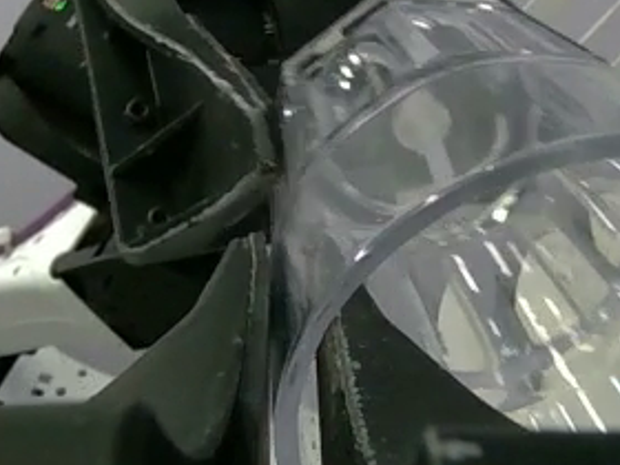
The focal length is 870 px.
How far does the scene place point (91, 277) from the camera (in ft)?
1.312

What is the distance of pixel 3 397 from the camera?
540 mm

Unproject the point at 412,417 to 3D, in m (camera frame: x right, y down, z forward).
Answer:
(0.009, 0.016, 0.079)

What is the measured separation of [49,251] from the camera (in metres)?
0.421

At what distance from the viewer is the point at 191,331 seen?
0.104m

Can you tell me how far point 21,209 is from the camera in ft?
2.511

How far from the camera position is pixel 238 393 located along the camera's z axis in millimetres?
86

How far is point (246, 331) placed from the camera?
0.104 meters

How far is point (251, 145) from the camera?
0.549 feet

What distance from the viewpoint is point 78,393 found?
1.783ft

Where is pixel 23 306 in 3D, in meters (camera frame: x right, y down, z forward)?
(-0.145, 0.037, 0.446)
